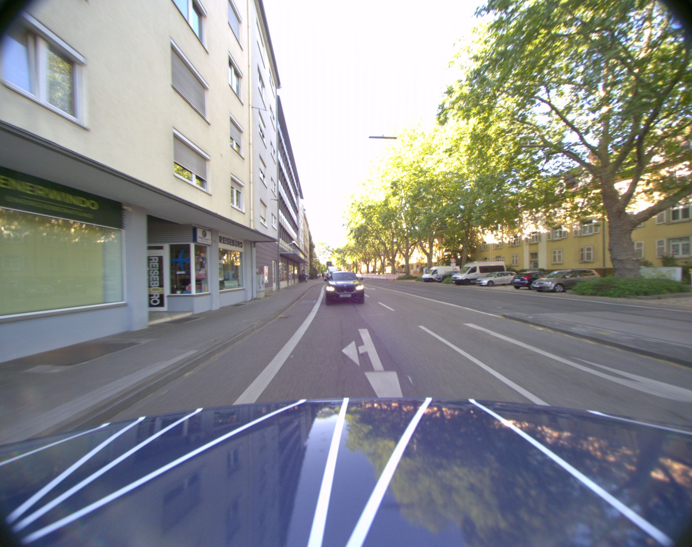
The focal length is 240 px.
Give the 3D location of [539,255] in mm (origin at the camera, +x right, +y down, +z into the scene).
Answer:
(26064, -2375, 32799)

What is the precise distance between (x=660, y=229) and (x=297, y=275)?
37.8 m

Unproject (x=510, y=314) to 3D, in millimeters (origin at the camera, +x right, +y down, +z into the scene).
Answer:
(5868, 1477, 8712)

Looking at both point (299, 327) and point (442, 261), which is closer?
point (299, 327)

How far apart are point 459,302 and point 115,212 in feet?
43.8

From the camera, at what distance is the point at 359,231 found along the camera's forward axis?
49.0 m

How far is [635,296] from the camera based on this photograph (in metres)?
12.5

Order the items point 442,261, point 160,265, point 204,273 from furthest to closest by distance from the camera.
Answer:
point 442,261
point 204,273
point 160,265

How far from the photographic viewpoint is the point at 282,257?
76.2ft

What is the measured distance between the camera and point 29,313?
4.71m

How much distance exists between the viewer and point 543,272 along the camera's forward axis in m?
28.9

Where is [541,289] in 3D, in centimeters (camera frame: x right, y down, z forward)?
(1391, 111, 1738)

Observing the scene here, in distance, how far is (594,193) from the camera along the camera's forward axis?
21282mm

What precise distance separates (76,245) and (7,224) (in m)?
1.11

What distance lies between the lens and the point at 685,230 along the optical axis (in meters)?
19.6

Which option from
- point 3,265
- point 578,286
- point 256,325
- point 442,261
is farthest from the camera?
point 442,261

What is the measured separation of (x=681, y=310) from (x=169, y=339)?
59.5 ft

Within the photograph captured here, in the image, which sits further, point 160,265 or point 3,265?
point 160,265

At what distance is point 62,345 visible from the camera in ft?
15.6

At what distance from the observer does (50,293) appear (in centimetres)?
507

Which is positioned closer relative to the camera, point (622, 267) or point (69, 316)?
point (69, 316)

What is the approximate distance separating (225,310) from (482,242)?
46458 millimetres

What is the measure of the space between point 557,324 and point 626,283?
1130cm
